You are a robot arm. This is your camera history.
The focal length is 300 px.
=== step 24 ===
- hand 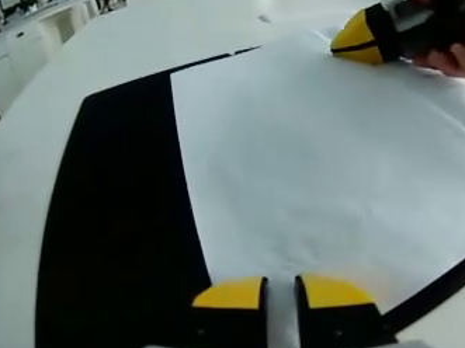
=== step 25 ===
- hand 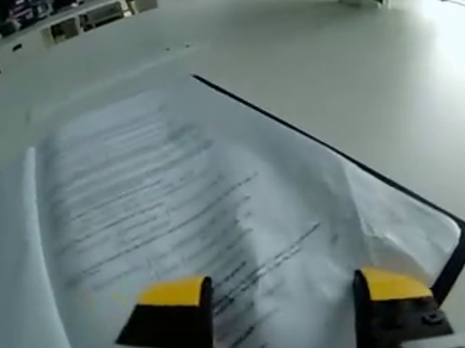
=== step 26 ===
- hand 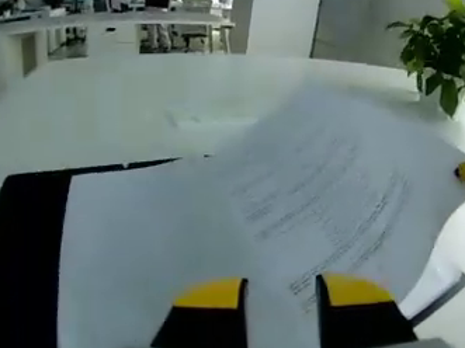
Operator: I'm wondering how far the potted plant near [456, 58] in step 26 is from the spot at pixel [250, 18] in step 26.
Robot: Roughly 237.3 cm.
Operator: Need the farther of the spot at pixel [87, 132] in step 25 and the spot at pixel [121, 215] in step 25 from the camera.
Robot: The spot at pixel [87, 132] in step 25.
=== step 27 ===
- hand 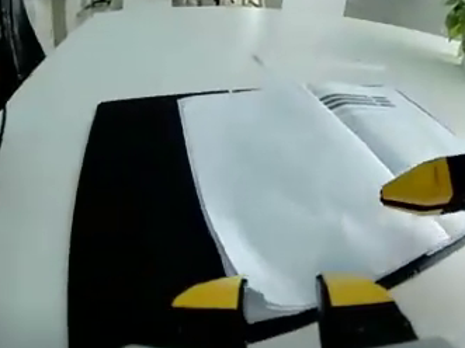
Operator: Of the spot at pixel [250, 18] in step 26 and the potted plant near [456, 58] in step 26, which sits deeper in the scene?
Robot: The spot at pixel [250, 18] in step 26.
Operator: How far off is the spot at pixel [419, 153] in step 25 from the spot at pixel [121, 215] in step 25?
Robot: Roughly 20.3 cm.
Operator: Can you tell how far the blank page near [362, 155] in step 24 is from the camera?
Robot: Roughly 16.8 cm.
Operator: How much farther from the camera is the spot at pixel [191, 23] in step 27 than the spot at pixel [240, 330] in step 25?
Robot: 61.8 cm.
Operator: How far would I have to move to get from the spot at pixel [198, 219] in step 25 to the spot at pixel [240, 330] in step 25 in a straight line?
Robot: Roughly 6.6 cm.
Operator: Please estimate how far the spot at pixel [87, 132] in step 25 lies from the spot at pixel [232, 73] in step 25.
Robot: Roughly 17.3 cm.
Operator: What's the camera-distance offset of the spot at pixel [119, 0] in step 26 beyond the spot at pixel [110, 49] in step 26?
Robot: Roughly 172.1 cm.
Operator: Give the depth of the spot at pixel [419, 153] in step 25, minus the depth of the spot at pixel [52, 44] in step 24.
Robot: -186.7 cm.
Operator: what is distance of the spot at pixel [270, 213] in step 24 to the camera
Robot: Roughly 15.4 cm.
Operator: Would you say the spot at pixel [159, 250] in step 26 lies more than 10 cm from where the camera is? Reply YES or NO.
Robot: YES.
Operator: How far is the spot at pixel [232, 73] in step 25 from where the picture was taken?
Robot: Roughly 32.6 cm.
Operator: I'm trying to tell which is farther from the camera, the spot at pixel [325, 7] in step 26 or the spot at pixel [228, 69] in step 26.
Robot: The spot at pixel [325, 7] in step 26.
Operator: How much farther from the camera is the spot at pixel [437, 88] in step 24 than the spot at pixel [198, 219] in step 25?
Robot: 3.5 cm.
